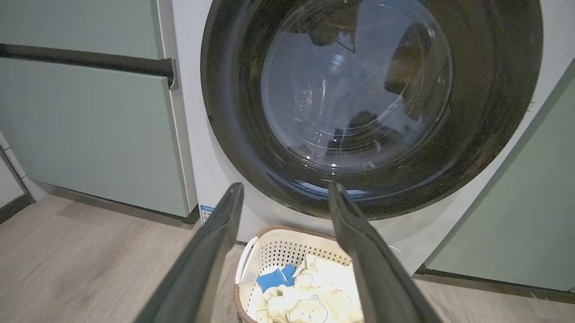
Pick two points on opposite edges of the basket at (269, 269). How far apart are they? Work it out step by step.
Real size ≈ 24.5 cm
Opposite edges: (233, 293), (325, 234)
Apparent size = sqrt((325 - 233)^2 + (293 - 234)^2) = 109 px
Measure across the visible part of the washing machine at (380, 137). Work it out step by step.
Real size ≈ 61.0 cm
Opposite edges: (189, 137), (519, 137)
Apparent size = 519 - 189 = 330 px
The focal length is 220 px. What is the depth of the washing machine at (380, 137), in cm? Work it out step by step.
Distance = focal length * real size / apparent size = 220 * 61.0 / 330 = 40.7 cm
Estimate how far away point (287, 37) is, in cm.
34.7
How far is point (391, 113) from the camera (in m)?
0.381
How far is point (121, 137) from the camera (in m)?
0.504
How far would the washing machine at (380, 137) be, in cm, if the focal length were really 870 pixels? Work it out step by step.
Distance = focal length * real size / apparent size = 870 * 61.0 / 330 = 160.8 cm
